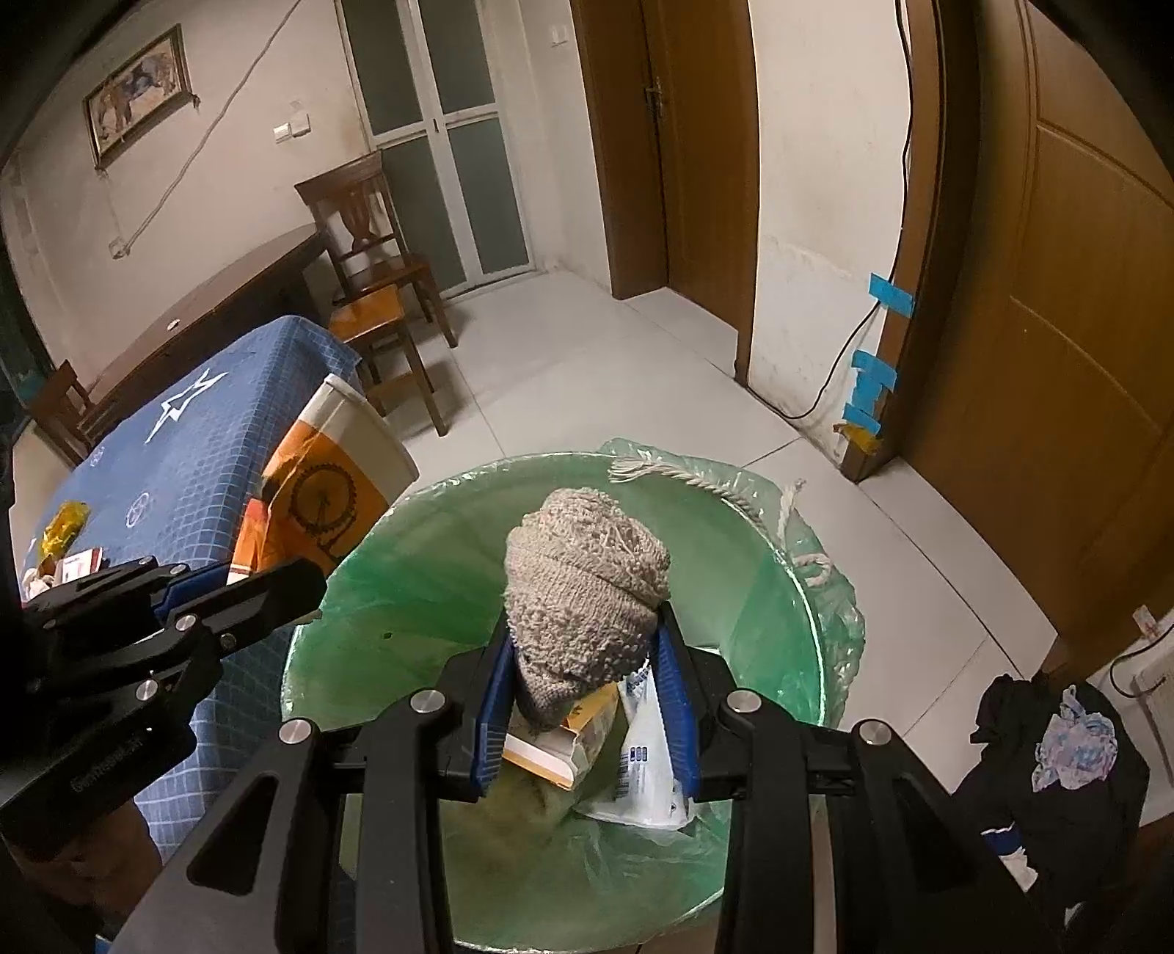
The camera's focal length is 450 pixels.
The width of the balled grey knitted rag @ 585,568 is 38 mm.
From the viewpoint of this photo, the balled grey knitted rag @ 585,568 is 110 mm away.
